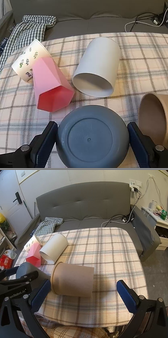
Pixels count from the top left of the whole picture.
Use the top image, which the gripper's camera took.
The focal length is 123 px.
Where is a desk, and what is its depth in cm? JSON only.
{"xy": [156, 66], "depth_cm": 25.7}
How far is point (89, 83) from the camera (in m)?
0.232
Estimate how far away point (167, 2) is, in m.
0.592
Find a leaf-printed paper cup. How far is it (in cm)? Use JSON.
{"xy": [30, 59], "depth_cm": 22.2}
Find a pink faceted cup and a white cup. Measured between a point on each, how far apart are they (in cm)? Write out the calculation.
Pink faceted cup: at (51, 86), depth ≈ 17.4 cm
White cup: at (96, 66), depth ≈ 17.8 cm
Difference in the image plane ≈ 7.2 cm
Depth difference = 17.8 - 17.4 = 0.4 cm
Total distance = sqrt(difference in the image plane^2 + depth difference^2) = sqrt(7.2^2 + 0.4^2) = 7.2 cm
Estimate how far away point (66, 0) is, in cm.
64.5
